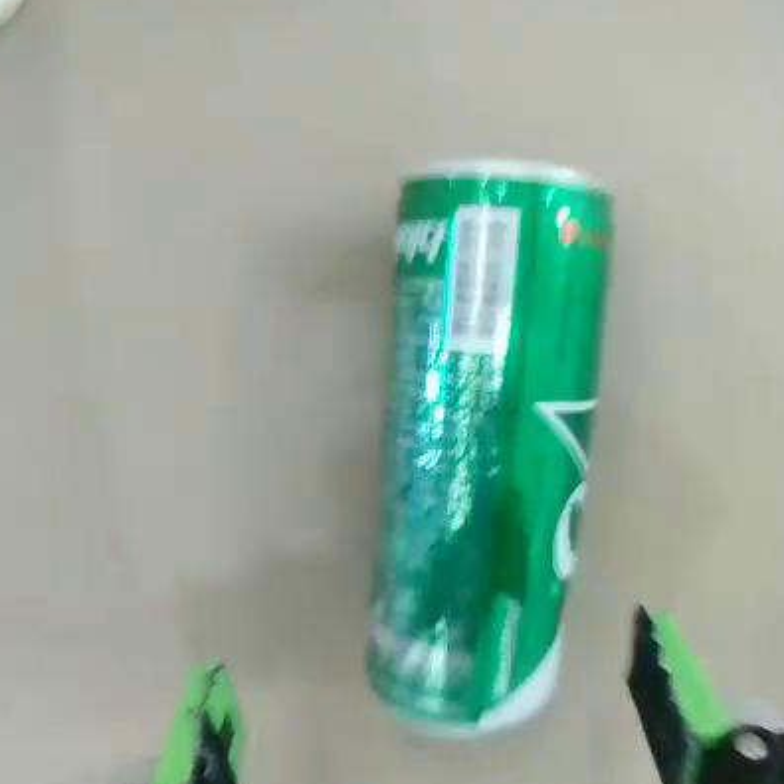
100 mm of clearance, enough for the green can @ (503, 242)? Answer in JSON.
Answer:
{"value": true}
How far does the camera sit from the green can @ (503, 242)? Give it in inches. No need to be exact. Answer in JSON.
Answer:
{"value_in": 6}
